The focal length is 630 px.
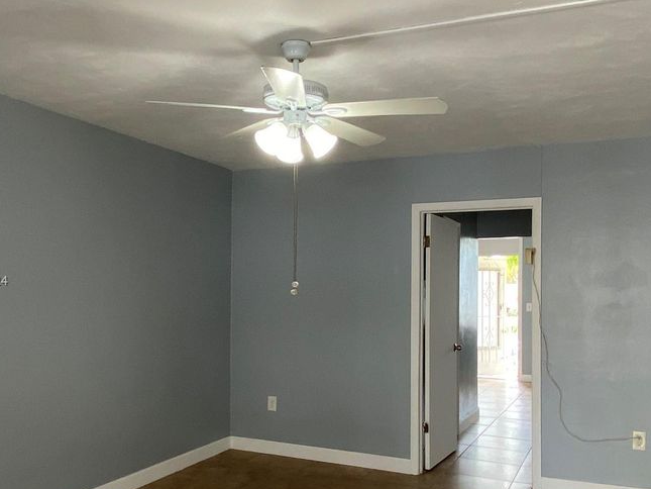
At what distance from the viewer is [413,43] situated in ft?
8.79

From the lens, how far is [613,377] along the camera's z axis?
4.26 metres

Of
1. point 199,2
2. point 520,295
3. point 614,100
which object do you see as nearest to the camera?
point 199,2

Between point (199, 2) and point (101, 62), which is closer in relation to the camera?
point (199, 2)

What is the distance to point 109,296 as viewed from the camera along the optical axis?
13.4ft

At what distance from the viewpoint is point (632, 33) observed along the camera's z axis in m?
2.60

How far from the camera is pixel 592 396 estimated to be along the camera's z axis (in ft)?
14.1

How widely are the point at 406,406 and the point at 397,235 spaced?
1319 millimetres

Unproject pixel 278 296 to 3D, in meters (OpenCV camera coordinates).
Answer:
(-0.40, 0.44, 5.30)

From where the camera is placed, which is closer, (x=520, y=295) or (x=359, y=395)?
(x=359, y=395)

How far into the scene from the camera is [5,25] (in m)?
2.50

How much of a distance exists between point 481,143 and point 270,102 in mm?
2296

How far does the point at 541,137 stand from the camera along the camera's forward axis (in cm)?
433

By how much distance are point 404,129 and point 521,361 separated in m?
6.88

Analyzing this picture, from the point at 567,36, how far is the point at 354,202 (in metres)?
2.64

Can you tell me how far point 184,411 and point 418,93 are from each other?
9.72 feet

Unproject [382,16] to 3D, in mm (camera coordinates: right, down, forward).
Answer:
(207, -841, 2415)

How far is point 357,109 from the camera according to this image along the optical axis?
2472 mm

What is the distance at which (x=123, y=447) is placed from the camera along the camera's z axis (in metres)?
4.14

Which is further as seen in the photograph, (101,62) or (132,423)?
(132,423)

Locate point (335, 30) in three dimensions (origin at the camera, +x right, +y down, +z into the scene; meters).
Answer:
(0.04, -0.83, 2.54)

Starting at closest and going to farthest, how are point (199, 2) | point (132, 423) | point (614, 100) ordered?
point (199, 2), point (614, 100), point (132, 423)

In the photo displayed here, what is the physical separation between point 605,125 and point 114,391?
3.55m
